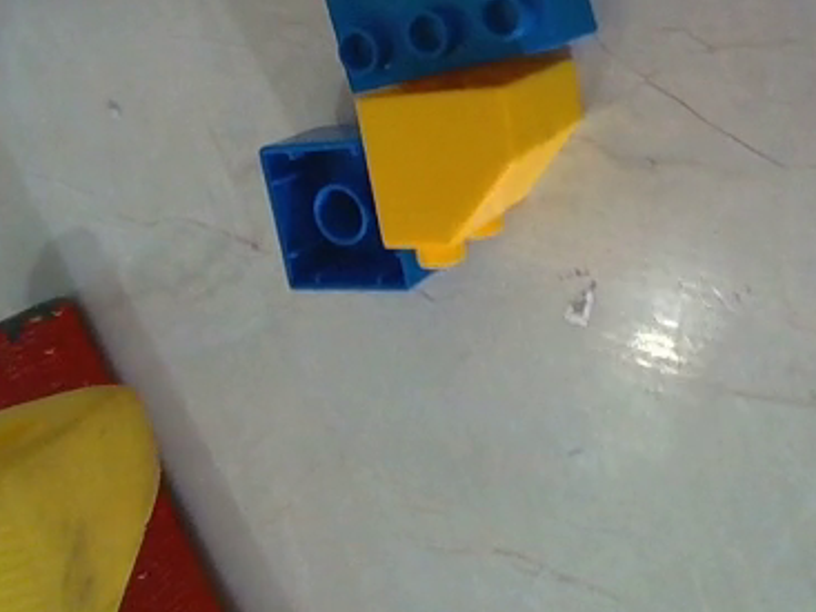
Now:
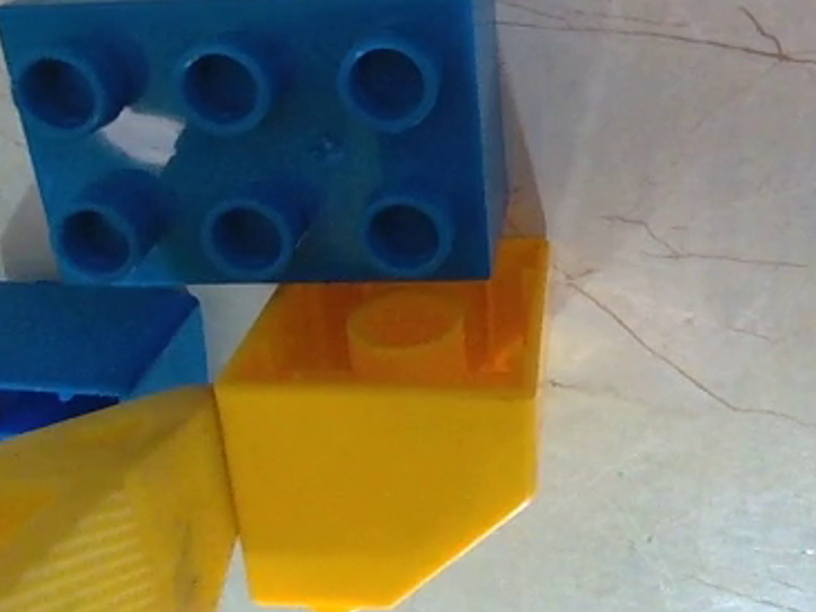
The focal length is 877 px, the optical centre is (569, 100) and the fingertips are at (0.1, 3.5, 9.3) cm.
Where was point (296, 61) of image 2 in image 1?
out of view
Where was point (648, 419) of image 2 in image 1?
[723, 183]
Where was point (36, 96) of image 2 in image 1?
out of view
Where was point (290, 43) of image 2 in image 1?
out of view
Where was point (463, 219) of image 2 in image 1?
[534, 5]
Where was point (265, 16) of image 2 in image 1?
out of view
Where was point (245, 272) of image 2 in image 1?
[426, 54]
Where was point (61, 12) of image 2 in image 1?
out of view
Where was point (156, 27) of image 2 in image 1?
out of view
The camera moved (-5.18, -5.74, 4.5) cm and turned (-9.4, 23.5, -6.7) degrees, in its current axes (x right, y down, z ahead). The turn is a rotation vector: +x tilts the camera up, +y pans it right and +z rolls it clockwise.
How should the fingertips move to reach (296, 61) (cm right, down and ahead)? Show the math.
Match in image 1: out of view, so can't triangulate
Depth ~ 8.5 cm
Right of the camera = (x - centre x) * depth / focal length = (296 - 569) * 8.5 / 877 = -2.6 cm
Down from the camera = (y - centre y) * depth / focal length = (61 - 100) * 8.5 / 877 = -0.4 cm
From the fingertips = (right, down, depth) - fingertips = (-2.6, -0.4, 8.5) - (0.1, 3.5, 9.3) = (-2.7, -3.9, -0.8) cm
Between the fingers? no
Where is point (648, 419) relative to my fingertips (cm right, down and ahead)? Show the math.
Match in image 1: (723, 183)
Lens distortion: small
Corrected for the turn = (723, 183) rotated by (9.4, -23.5, 6.7) degrees = (356, 33)
Shift in y = 33 - 419 = -386 px
Pixels from centre = 33 - 100 = -67 px
Depth = (focal length * move down - pixels from centre * move ahead) / shift = (877 * (-5.74) - (-67) * 4.5) / (-386) = (-5033.98 - (-301.5)) / (-386) = -4732.48 / (-386) = 12.3 cm
Right of the camera = (x - centre x) * depth / focal length = (648 - 569) * 12.3 / 877 = 1.1 cm
Down from the camera = (y - centre y) * depth / focal length = (419 - 100) * 12.3 / 877 = 4.5 cm
From the fingertips = (right, down, depth) - fingertips = (1.1, 4.5, 12.3) - (0.1, 3.5, 9.3) = (1.0, 1.0, 3.0) cm
Between the fingers? no
